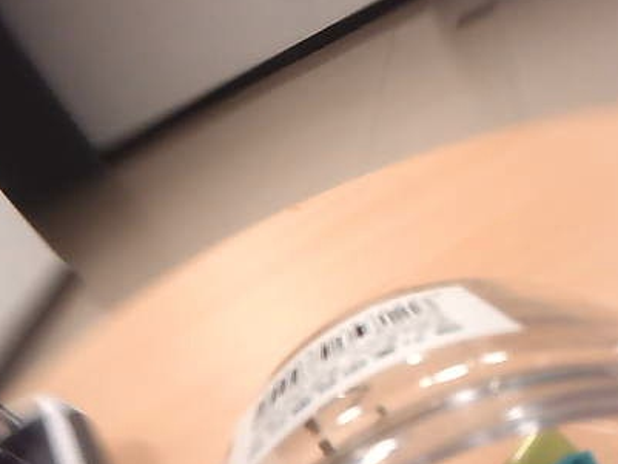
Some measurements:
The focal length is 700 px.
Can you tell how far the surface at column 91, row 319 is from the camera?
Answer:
3.064 metres
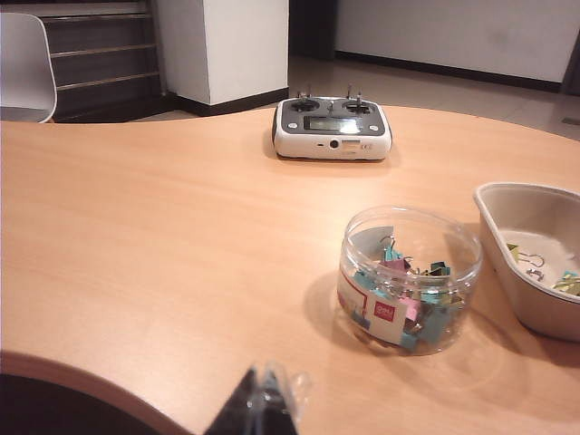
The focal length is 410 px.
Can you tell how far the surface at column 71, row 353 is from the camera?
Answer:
0.283 metres
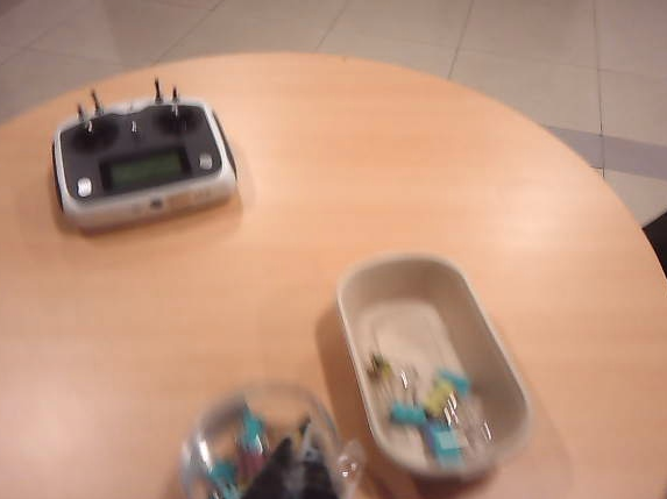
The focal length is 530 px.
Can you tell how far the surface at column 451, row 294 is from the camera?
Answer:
0.454 metres
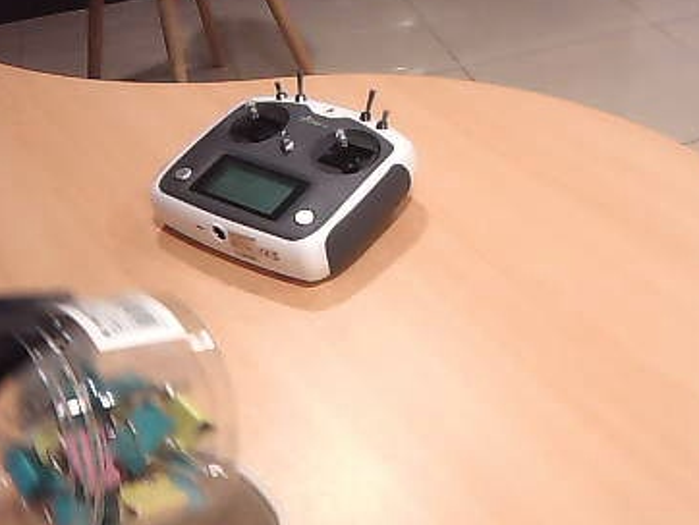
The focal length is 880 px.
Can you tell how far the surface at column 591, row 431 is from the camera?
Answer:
0.502 metres
